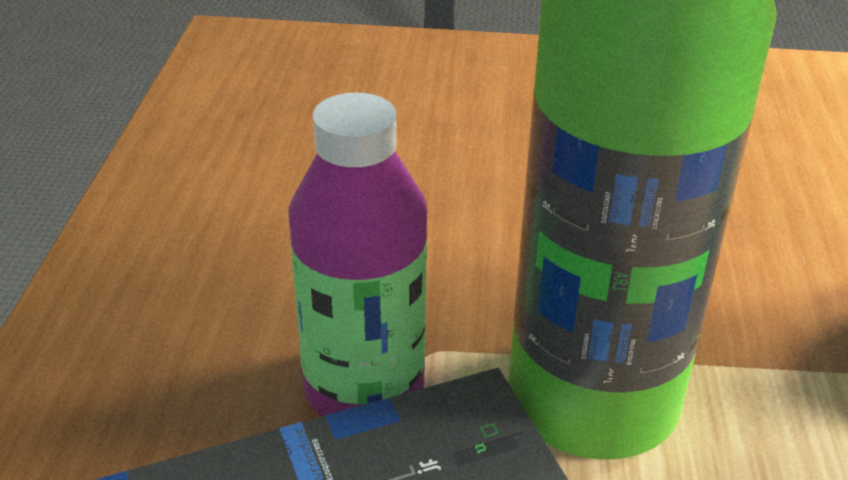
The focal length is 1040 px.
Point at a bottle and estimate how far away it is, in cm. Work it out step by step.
Location: (358, 259)
Edge pixels: (292, 257), (426, 247)
Size in the image = √((426 − 292)² + (257 − 247)²) = 134 px
Real size ≈ 5.2 cm
Depth = focal length × real size / size in the image = 1040 × 5.2 / 134 = 40.4 cm
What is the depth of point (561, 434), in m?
0.425
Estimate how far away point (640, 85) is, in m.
0.320
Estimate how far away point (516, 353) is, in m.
0.431
